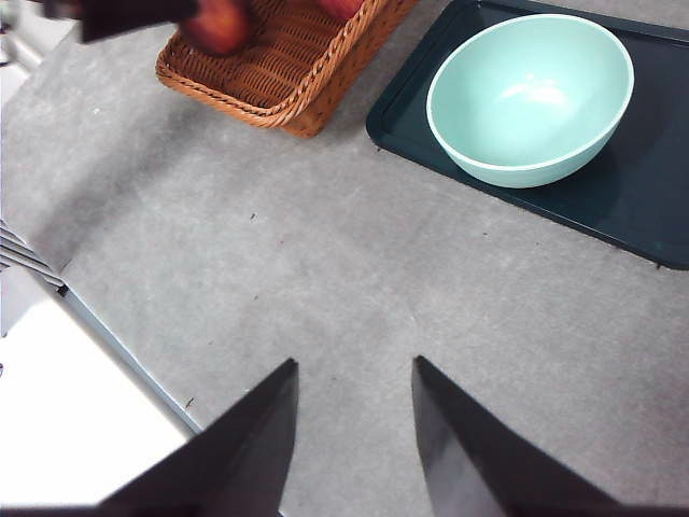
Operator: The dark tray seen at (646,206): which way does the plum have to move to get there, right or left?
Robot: right
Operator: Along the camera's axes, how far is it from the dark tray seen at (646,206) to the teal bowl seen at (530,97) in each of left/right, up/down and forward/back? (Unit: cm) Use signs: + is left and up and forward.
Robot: (5.1, 8.5, 5.5)
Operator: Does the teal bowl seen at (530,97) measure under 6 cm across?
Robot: no
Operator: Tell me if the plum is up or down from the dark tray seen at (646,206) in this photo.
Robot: up
